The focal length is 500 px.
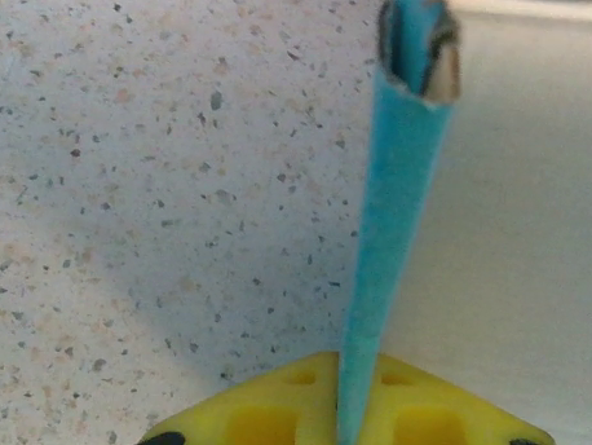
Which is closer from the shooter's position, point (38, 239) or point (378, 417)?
point (378, 417)

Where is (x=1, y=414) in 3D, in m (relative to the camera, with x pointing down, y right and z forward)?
(0.048, -0.073, 0.134)

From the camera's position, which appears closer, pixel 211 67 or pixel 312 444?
pixel 312 444

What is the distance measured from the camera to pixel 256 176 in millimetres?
144

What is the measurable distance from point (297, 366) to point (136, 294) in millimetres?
69

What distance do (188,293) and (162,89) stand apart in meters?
0.06

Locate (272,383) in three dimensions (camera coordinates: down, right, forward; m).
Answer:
(0.025, -0.003, 0.079)

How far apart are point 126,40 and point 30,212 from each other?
56 mm

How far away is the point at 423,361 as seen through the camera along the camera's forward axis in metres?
0.13

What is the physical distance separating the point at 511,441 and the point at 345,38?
0.403 feet

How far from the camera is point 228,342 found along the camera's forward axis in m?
0.14

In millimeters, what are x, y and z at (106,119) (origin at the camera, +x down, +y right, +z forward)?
(-29, -53, 145)

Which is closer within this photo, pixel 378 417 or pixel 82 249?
pixel 378 417

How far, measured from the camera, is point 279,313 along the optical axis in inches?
5.45

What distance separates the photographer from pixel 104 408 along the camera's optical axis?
134 mm

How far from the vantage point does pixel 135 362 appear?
0.14 meters

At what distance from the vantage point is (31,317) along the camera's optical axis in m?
0.14

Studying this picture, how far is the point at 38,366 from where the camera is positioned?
13.6 centimetres

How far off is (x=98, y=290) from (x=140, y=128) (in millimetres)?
46

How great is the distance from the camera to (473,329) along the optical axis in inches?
5.19
